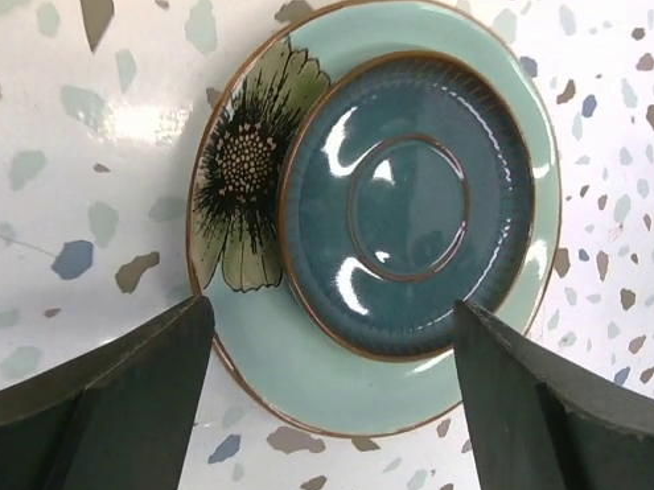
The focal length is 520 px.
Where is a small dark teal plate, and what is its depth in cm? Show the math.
Location: (406, 210)
Edge pixels: (406, 53), (406, 359)
Size in pixels = 359 - 53 = 306 px
Physical size ≈ 13.8 cm
Depth = focal length · physical size / size in pixels = 520 · 13.8 / 306 = 23.5 cm
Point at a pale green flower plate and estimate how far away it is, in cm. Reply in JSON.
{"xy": [327, 388], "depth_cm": 22.7}
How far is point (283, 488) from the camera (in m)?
0.239
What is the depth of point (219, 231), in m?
0.197
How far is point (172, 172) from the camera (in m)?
0.202
